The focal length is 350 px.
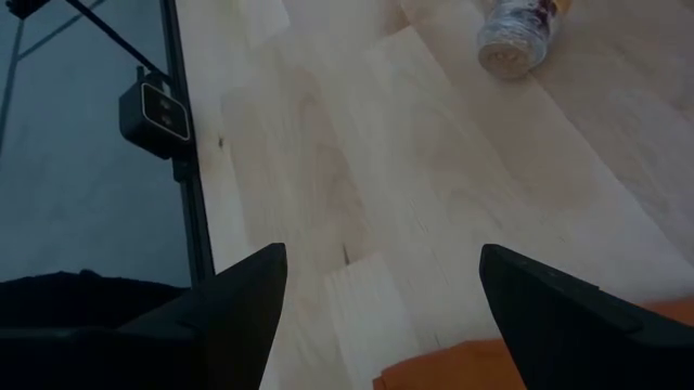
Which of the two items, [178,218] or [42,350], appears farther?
[178,218]

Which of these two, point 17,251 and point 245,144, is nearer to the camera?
point 245,144

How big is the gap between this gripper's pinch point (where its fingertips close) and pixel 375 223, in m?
0.11

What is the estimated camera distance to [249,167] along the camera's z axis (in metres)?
0.28

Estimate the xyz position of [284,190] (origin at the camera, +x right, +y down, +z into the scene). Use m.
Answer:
(-0.048, -0.006, 0.256)

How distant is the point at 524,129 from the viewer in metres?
0.21

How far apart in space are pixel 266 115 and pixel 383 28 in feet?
0.39

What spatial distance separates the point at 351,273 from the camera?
8.49 inches

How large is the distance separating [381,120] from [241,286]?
0.636 feet

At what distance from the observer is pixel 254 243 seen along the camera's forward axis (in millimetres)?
249

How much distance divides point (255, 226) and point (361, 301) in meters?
0.10

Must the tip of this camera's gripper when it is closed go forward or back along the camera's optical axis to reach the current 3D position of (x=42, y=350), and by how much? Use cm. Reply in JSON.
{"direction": "back", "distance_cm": 7.5}

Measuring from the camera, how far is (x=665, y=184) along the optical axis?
17.3cm

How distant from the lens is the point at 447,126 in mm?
227

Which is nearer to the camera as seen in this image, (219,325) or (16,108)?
(219,325)

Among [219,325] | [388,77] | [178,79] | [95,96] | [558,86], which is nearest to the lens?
[219,325]

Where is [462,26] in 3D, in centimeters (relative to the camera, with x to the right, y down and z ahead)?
(8.1, -12.4, 25.1)

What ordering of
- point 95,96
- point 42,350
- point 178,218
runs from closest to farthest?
1. point 42,350
2. point 178,218
3. point 95,96

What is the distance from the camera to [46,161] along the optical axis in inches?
73.11

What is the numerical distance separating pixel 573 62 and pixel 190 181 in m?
0.29

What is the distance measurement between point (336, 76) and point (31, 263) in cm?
197.2

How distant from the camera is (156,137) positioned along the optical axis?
0.28 metres

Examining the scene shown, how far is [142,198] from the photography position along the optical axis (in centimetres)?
138.3

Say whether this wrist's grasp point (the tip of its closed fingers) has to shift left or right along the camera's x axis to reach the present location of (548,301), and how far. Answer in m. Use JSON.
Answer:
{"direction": "right", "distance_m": 0.031}

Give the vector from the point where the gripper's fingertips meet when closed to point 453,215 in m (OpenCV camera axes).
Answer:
(0.051, -0.008, 0.097)

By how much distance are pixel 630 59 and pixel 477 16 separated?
99 millimetres

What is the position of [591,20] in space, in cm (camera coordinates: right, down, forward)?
(15.2, -11.2, 21.7)
